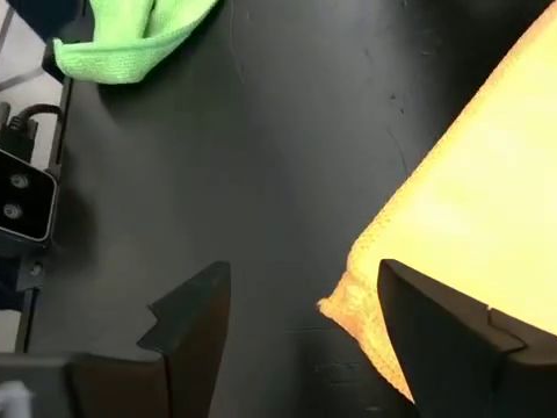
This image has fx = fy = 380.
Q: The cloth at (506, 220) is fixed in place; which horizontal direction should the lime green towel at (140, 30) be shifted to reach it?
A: right
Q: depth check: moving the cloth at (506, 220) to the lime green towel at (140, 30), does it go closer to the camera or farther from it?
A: farther
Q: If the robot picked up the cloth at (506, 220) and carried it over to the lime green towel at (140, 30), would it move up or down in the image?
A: up
